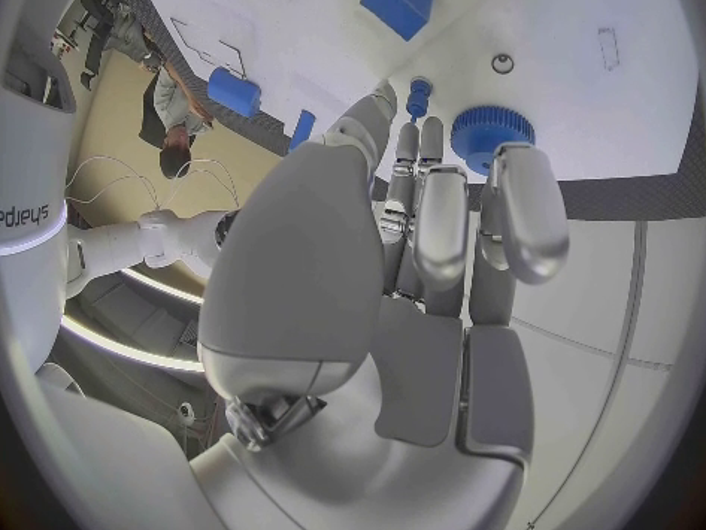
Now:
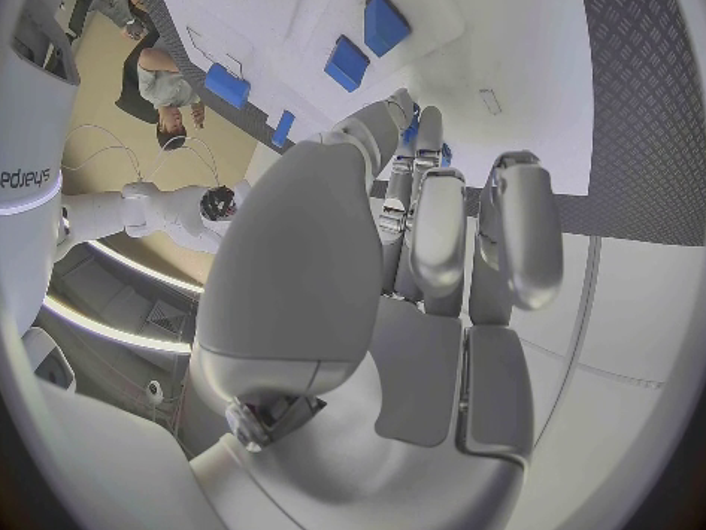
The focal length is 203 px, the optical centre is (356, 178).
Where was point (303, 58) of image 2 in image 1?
[323, 21]
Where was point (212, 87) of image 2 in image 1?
[216, 96]
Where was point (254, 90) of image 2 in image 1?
[264, 92]
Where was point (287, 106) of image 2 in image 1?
[304, 104]
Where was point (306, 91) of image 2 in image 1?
[329, 77]
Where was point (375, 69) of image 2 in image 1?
[445, 8]
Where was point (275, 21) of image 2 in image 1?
out of view
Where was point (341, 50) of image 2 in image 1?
out of view
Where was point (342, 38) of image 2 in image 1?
out of view
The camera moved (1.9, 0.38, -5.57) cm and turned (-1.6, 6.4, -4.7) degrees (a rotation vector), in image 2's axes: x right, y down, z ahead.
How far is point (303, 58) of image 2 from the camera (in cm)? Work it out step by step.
Match in image 1: (323, 21)
Lens distortion: too large to triangulate
Depth ≈ 14.8 cm
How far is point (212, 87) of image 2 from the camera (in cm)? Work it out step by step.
Match in image 1: (216, 96)
Lens distortion: too large to triangulate
Depth ≈ 22.5 cm
